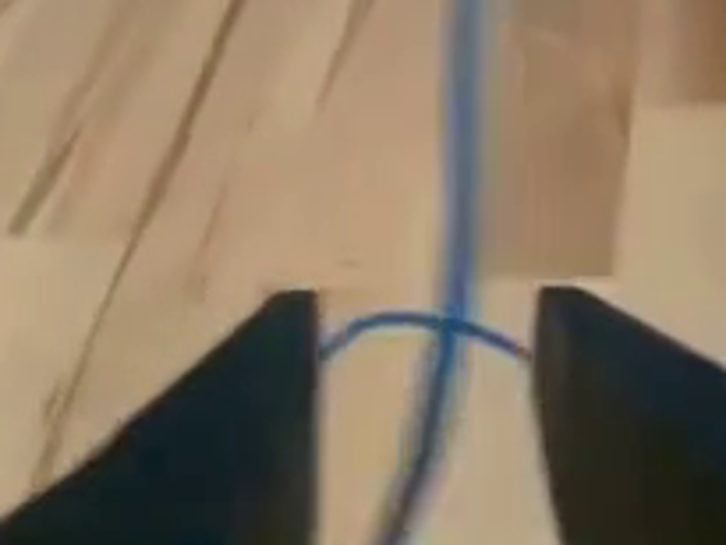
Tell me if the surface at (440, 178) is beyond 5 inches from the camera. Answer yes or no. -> Yes.
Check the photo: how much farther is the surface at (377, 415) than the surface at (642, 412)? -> 7.1 inches.
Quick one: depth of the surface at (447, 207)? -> 11.4 inches.
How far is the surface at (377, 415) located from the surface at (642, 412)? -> 7.1 inches.
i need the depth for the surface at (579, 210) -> 10.9 inches.
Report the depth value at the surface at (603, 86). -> 11.7 inches.
